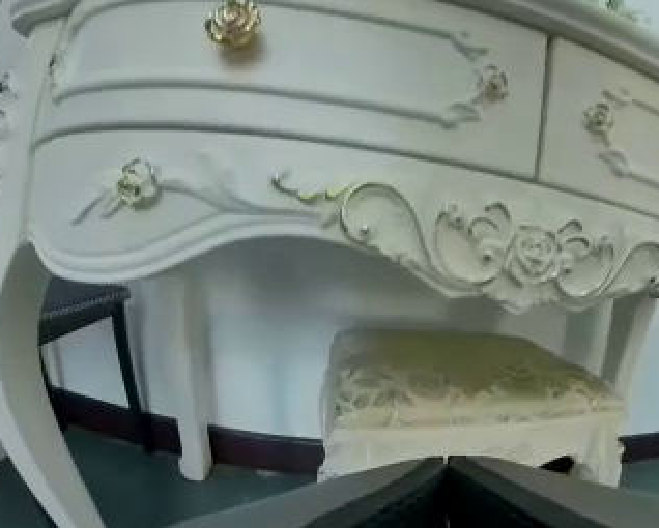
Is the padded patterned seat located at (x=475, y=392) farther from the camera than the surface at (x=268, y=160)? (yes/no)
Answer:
Yes.
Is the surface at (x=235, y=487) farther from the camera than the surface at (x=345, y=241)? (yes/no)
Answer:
Yes.
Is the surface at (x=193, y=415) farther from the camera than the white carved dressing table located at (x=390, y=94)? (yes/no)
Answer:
Yes.
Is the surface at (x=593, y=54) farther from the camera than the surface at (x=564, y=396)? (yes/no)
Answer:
No.
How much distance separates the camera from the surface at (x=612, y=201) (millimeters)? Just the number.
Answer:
156
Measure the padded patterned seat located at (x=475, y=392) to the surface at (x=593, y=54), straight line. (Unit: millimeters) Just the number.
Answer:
309
